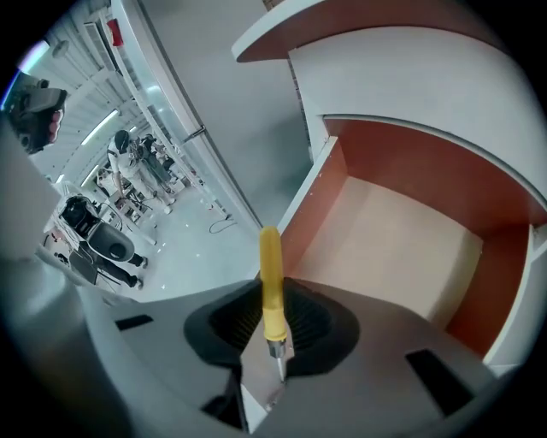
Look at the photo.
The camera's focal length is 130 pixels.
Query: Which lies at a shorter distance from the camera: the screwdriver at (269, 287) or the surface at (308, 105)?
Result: screwdriver at (269, 287)
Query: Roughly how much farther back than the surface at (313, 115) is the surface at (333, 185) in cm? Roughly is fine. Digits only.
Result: 6
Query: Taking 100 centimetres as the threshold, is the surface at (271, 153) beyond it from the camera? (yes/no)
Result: No.
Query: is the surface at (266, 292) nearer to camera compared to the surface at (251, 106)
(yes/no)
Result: Yes.
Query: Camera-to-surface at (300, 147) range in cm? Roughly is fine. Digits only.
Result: 69
